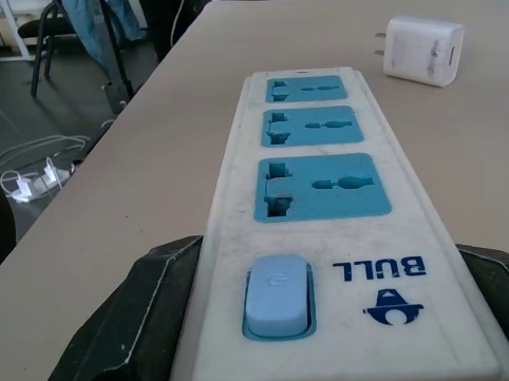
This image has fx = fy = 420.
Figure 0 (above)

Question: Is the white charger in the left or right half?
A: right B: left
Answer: A

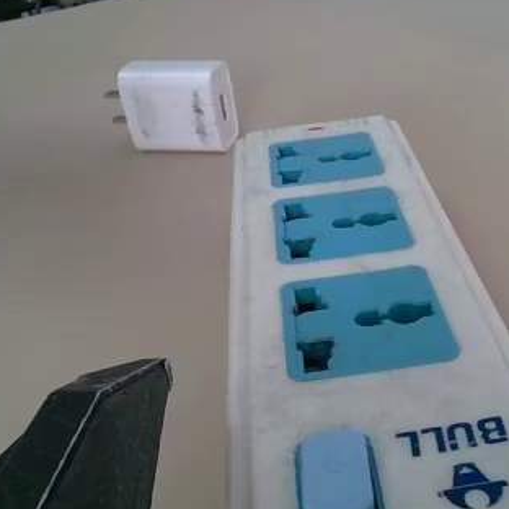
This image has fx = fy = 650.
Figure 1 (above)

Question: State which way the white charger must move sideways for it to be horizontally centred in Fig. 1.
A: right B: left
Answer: A

